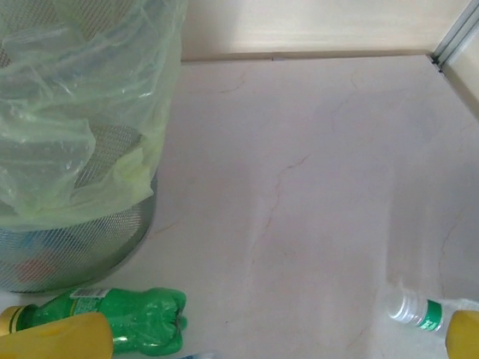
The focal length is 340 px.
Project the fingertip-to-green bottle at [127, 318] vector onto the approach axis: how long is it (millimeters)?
about 150 millimetres
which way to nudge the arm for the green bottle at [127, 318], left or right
left
